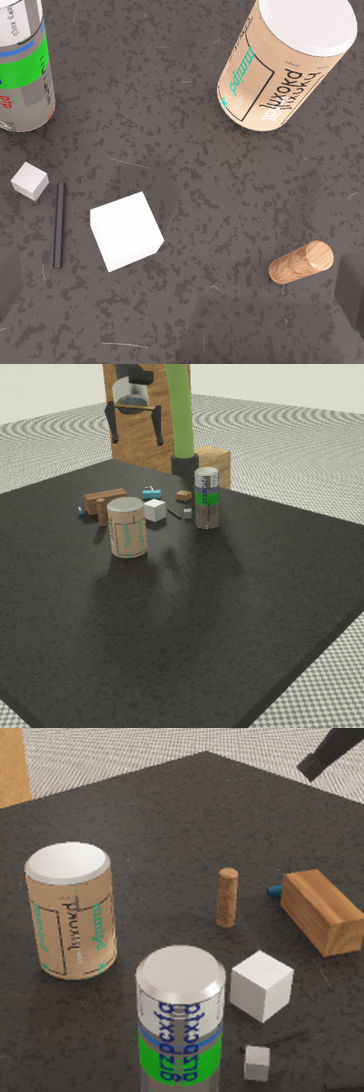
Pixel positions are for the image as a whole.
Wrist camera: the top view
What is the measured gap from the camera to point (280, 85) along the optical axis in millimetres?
300

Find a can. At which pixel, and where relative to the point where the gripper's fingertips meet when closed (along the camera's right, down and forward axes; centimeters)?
(283, 58), offset (7.0, -11.3, 14.8)

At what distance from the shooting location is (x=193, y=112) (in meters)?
0.360

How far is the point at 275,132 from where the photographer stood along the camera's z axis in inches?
14.56

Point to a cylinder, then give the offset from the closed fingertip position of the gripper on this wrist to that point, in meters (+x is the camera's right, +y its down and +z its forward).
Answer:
(302, 262), offset (0.080, 0.024, 0.137)

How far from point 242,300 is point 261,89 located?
0.161 metres

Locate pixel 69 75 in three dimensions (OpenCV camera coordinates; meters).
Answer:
(-0.097, -0.091, 0.348)

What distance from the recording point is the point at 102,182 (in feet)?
1.043

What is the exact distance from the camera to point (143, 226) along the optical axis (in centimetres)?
27.2

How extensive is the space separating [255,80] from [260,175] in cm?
8.4

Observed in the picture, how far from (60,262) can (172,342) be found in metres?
0.096

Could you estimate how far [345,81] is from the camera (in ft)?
1.349

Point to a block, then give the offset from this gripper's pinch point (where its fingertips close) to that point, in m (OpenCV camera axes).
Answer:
(125, 230), offset (-0.037, 0.004, 0.138)

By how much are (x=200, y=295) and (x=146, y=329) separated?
0.046 m

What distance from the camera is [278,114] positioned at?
1.104 feet

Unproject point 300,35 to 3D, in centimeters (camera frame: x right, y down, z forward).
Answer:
(7.8, -9.7, 26.8)

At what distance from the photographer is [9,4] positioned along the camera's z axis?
0.675ft
